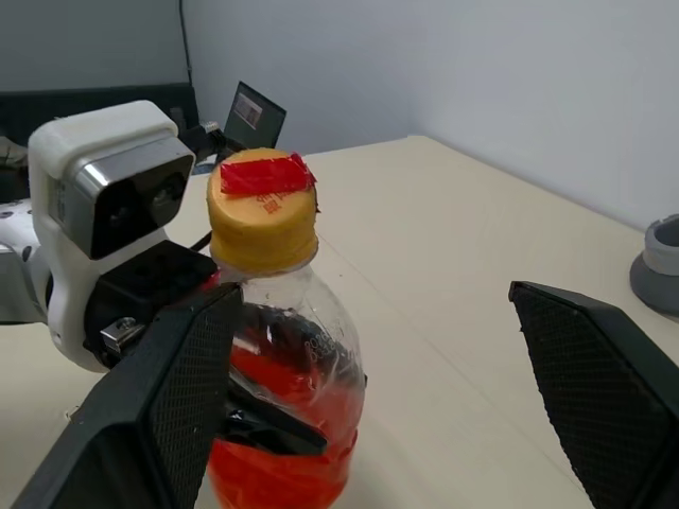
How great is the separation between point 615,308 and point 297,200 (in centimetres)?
7.3

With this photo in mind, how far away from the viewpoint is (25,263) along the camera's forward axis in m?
0.184

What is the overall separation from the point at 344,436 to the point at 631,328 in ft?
0.364

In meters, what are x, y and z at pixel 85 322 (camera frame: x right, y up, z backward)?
(-0.101, -0.027, -0.165)

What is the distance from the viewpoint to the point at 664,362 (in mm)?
65

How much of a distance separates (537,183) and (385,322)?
0.455 m

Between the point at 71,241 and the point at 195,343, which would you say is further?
the point at 71,241

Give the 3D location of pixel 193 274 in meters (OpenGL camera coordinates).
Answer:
(-0.060, -0.008, -0.172)

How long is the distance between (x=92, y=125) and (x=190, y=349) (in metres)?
0.097

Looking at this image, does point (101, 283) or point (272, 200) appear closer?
point (272, 200)

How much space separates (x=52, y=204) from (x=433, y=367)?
11.70 inches

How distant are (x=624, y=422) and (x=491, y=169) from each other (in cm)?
74.1

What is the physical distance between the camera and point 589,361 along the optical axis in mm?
73

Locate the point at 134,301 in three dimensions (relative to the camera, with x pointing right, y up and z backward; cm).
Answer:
(-7.5, -1.7, -15.3)

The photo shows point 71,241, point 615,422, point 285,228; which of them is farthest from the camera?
point 71,241

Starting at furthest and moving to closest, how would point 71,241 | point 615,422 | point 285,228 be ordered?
point 71,241
point 285,228
point 615,422

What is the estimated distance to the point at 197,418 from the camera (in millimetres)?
74

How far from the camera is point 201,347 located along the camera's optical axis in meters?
0.075

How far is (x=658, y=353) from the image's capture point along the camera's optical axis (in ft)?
0.220

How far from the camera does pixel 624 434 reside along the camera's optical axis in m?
0.065

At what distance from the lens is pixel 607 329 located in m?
0.071

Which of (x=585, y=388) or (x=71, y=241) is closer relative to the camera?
(x=585, y=388)

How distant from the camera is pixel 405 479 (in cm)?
26.9
